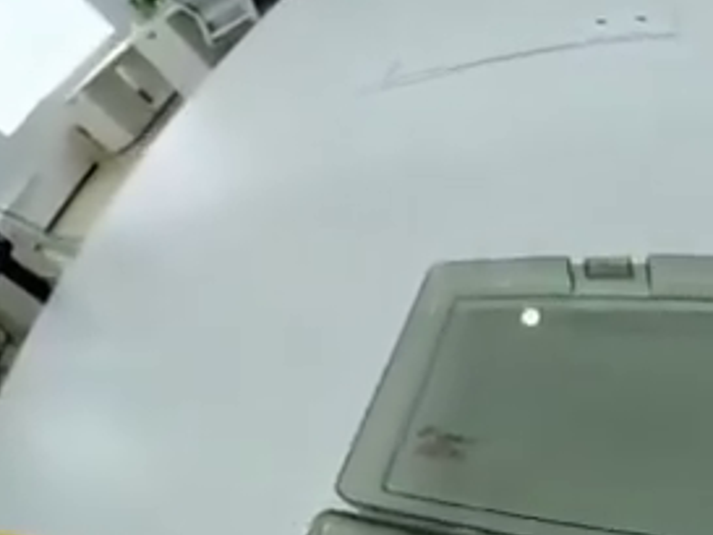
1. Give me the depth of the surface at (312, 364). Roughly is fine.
around 12 in
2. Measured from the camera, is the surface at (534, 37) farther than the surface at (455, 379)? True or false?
true
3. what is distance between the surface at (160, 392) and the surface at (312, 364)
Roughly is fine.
around 5 in
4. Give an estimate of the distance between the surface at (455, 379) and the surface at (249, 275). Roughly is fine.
around 9 in
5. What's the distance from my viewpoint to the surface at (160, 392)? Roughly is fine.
around 15 in
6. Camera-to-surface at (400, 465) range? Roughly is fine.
around 8 in
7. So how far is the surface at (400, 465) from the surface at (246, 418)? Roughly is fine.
around 5 in
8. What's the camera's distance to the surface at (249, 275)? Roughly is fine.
around 16 in
